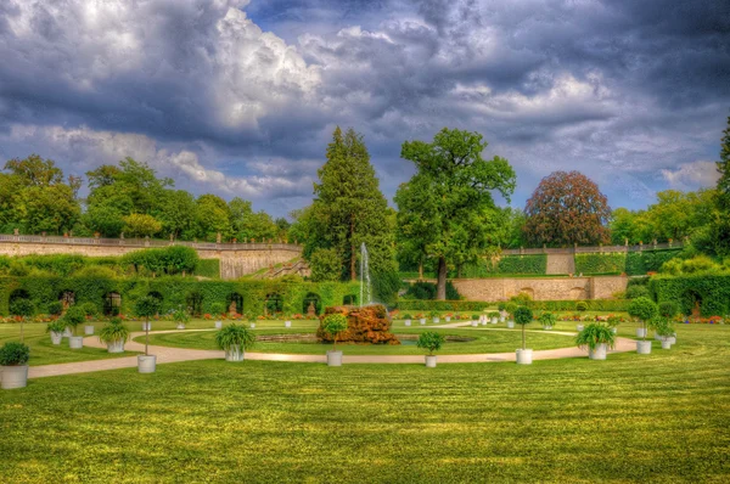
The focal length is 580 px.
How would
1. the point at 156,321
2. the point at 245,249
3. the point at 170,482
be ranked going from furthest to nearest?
the point at 245,249 → the point at 156,321 → the point at 170,482

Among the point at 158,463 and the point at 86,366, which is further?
the point at 86,366

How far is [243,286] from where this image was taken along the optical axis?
4291 centimetres

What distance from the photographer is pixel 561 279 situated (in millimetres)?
59312

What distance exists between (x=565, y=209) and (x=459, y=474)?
243ft

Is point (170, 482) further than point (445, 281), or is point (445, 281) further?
point (445, 281)

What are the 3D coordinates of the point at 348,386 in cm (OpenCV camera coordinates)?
(-36, 317, 1278)

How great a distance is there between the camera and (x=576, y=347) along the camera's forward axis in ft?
69.3

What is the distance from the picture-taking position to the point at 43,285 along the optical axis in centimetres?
3881

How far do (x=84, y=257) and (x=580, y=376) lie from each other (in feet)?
176

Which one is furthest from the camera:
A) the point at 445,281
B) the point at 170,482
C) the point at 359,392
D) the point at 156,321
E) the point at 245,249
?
the point at 245,249

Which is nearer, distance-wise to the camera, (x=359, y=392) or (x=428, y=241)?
(x=359, y=392)

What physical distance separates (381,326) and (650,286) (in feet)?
88.1

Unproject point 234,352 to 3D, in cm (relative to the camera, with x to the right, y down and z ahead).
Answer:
(-382, 322, 1698)

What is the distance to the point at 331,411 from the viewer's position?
10.3m

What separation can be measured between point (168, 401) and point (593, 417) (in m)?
7.70

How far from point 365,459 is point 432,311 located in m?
37.5

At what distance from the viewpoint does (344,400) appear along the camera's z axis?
441 inches

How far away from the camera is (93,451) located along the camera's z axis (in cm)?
796

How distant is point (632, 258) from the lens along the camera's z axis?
68938mm

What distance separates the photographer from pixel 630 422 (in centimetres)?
949

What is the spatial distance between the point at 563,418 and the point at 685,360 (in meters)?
9.24

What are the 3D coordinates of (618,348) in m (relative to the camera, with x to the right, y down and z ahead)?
(9.05, 3.80, 20.75)
